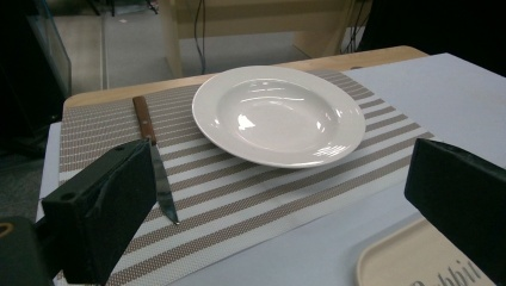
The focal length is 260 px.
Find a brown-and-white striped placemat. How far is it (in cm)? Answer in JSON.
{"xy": [251, 201], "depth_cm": 25.6}
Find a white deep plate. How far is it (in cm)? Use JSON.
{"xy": [278, 113], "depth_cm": 35.9}
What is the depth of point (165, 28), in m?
1.633
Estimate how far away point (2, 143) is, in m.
1.050
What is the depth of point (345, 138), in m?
0.292
